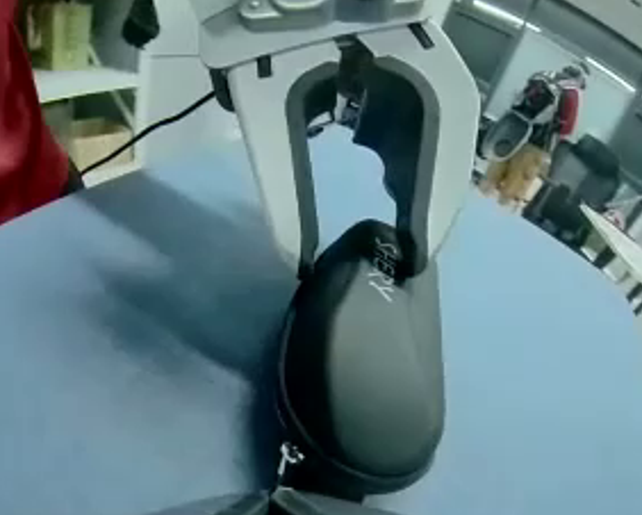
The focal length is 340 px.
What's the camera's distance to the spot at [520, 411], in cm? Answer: 19.7 centimetres, roughly.
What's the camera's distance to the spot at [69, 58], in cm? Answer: 142.0 centimetres, roughly.
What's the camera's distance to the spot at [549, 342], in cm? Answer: 27.7 centimetres, roughly.
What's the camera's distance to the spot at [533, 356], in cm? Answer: 25.0 centimetres, roughly.
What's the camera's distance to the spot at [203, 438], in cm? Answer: 11.9 centimetres, roughly.
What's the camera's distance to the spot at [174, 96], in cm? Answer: 184.8 centimetres, roughly.
